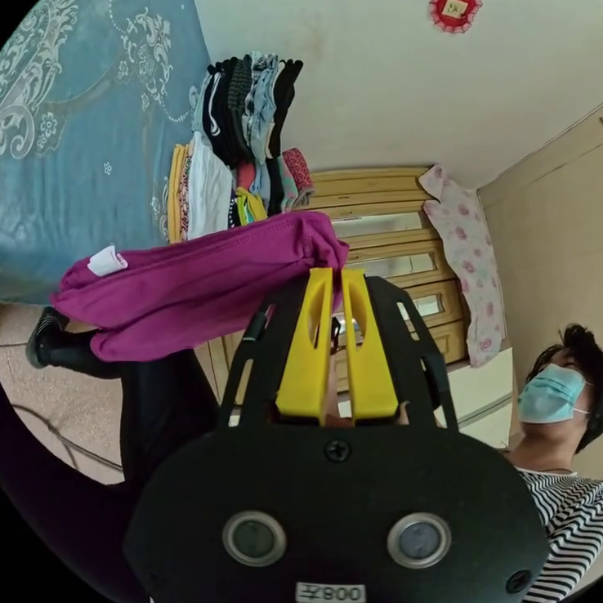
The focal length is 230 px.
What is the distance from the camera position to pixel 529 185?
2.008 m

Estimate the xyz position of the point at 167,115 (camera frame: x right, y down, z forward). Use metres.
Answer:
(-0.590, -0.727, 0.662)

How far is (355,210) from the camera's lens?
2501 mm

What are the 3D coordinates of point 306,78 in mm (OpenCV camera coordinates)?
(-32, -1656, 1201)

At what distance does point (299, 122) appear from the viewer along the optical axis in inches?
67.88

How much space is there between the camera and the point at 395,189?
8.149 feet

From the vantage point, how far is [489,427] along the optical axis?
2.571 meters

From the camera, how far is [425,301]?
8.316 feet

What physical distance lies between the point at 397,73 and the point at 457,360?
3.387m

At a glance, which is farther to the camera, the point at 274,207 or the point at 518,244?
the point at 518,244

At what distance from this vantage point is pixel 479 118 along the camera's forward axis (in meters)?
1.421

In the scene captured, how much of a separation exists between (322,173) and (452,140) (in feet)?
5.537

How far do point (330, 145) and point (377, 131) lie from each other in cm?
54.3

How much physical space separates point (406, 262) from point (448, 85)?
6.555 ft

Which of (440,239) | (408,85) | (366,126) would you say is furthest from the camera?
(440,239)

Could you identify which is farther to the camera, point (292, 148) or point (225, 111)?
point (292, 148)

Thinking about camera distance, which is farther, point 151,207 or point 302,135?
point 302,135

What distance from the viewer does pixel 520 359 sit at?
2628 millimetres

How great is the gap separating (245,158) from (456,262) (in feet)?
8.273

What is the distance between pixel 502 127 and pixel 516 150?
2.678 feet

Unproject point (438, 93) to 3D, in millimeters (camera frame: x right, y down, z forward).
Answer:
(1149, -1829, 1227)

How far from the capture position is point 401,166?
254.3 centimetres

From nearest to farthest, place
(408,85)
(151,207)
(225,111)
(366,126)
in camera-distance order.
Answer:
(151,207)
(225,111)
(408,85)
(366,126)
